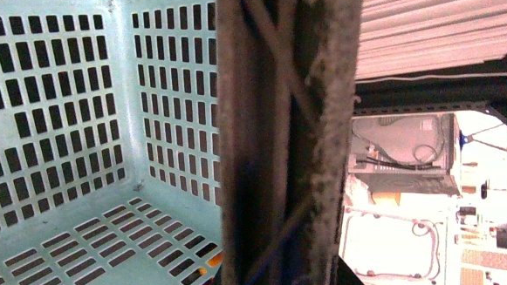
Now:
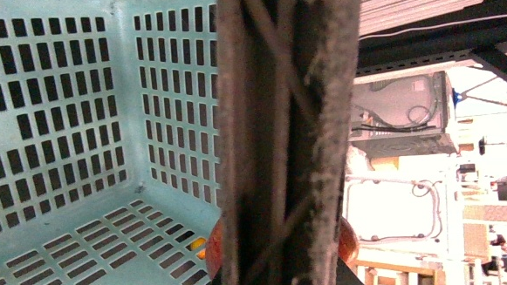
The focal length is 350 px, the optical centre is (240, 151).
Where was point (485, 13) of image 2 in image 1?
[506, 69]
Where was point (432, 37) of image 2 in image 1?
[451, 86]
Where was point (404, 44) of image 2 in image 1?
[423, 90]
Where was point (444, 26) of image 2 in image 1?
[464, 77]
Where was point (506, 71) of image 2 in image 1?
out of view
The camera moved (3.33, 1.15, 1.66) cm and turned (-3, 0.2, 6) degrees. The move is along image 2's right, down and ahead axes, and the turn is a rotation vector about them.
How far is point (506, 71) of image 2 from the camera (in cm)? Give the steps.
Same point in image 1: out of view, so can't triangulate
Depth ≈ 66.1 cm
